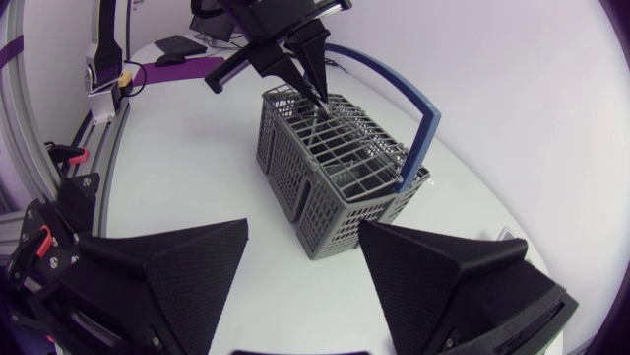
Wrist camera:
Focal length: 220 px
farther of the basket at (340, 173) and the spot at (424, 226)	the spot at (424, 226)
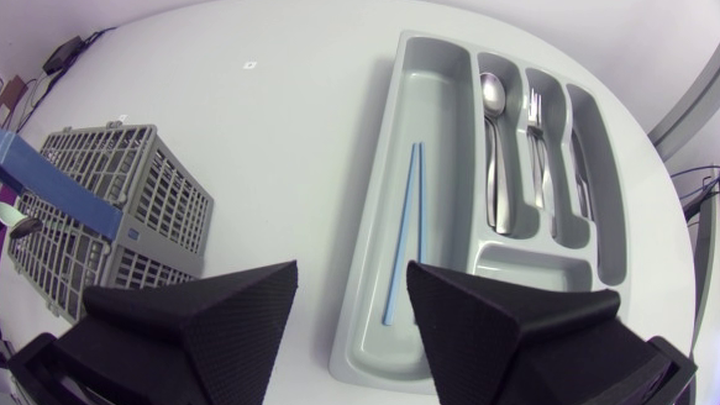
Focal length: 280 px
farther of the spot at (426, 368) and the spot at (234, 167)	the spot at (234, 167)
